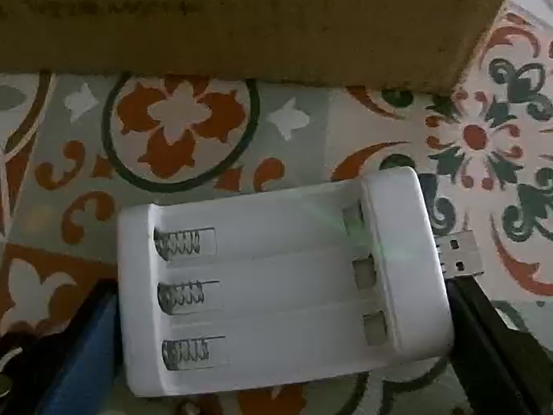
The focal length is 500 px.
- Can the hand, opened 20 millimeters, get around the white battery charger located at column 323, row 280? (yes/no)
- No.
